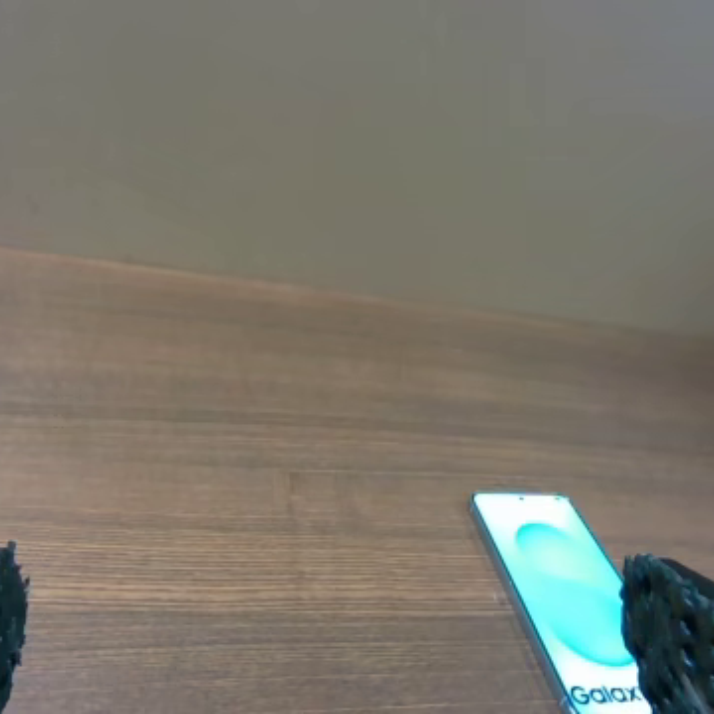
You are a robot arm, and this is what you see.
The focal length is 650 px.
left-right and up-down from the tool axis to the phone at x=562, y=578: right: 0.124m, down: 0.191m
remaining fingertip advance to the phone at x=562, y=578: 0.193m
